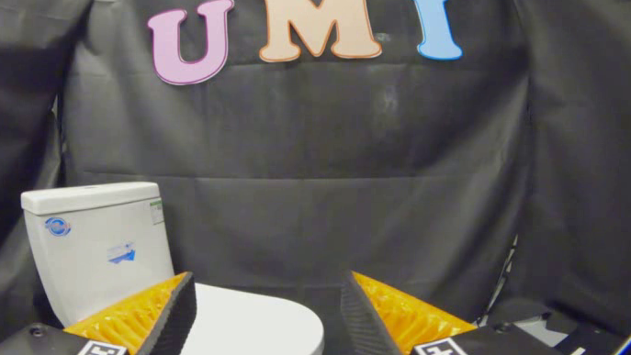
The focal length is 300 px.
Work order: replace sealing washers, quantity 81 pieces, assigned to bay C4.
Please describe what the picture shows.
A gripper with orange and black fingers is positioned before a white toilet, with a dark cloth backdrop bearing large coloured letters behind it.
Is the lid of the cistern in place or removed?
In place.
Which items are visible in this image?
The image shows a white toilet, a dark cloth backdrop, coloured letters and two gripper fingers.
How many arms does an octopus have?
An octopus has eight arms.
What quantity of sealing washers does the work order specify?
The work order specifies 81 pieces.
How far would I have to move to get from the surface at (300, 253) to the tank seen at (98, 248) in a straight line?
21.8 inches
